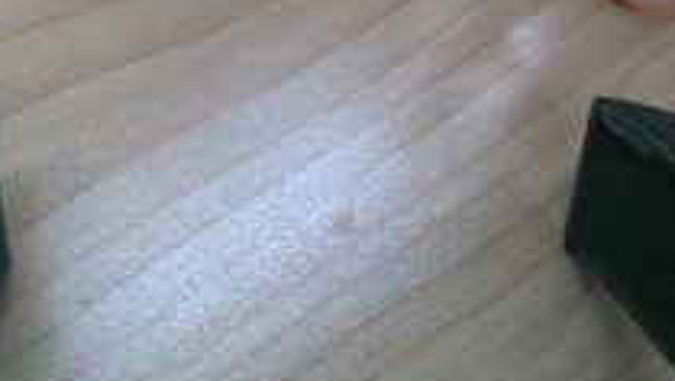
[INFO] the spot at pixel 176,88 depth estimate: 4 in
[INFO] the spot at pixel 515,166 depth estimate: 4 in
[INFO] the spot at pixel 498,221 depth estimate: 4 in
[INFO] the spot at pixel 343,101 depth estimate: 4 in
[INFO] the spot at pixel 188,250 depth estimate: 4 in
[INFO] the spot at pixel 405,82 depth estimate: 5 in
